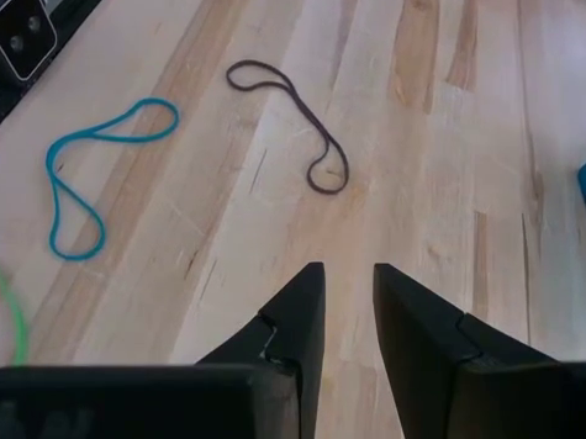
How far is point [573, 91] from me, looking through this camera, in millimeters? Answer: 402
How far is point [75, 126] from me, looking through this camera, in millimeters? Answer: 258
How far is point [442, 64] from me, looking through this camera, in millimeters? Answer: 369
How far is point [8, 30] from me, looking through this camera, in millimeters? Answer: 228
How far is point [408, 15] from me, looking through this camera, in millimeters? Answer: 390
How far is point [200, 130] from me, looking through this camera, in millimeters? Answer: 277
